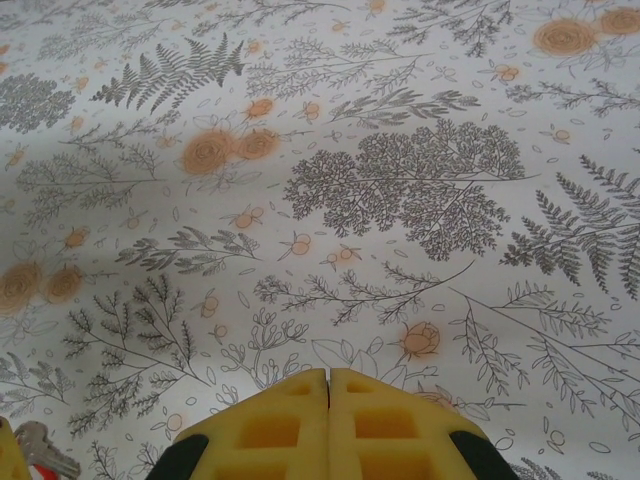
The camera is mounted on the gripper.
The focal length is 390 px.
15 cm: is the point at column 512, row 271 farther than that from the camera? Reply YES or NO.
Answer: YES
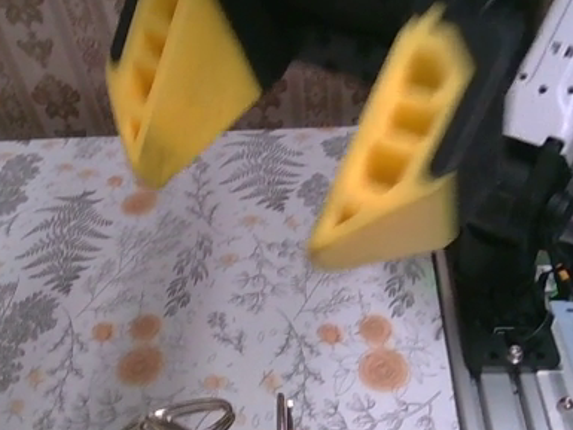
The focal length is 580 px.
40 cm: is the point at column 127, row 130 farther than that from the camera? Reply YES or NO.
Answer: NO
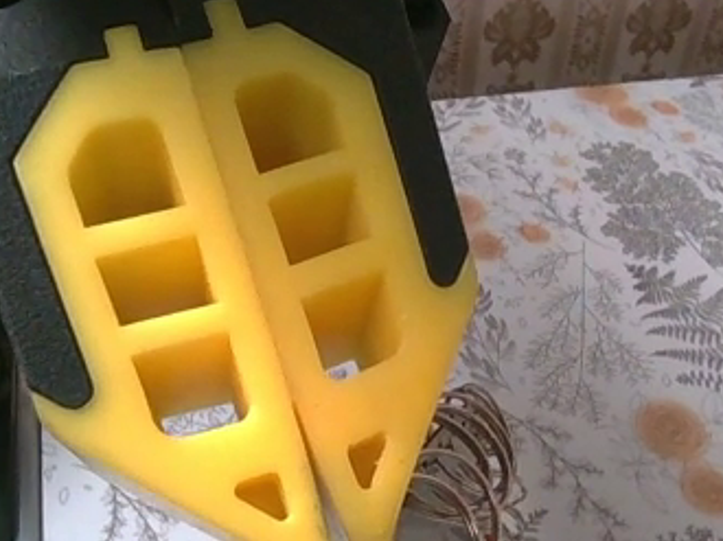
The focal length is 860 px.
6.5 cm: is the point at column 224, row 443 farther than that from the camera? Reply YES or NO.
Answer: YES
